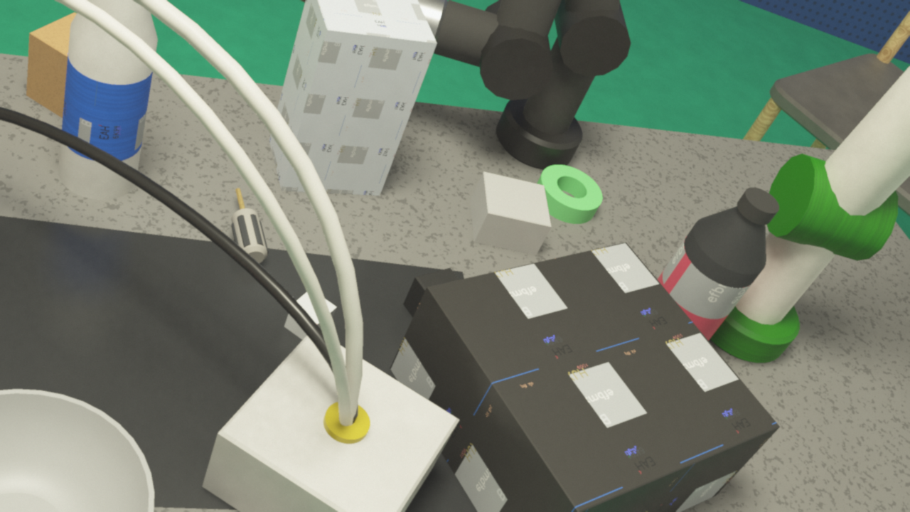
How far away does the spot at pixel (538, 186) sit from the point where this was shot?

From the lens, the spot at pixel (538, 186) is about 37 inches away.

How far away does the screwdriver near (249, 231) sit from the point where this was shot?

From the lens, the screwdriver near (249, 231) is about 31 inches away.

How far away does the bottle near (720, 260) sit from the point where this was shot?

From the lens, the bottle near (720, 260) is about 32 inches away.

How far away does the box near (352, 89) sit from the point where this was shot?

From the lens, the box near (352, 89) is about 32 inches away.

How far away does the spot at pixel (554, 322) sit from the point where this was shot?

From the lens, the spot at pixel (554, 322) is about 28 inches away.

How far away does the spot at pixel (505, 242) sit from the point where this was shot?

From the lens, the spot at pixel (505, 242) is about 36 inches away.

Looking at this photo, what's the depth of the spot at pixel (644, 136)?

The camera sees the spot at pixel (644, 136) at a depth of 45 inches.

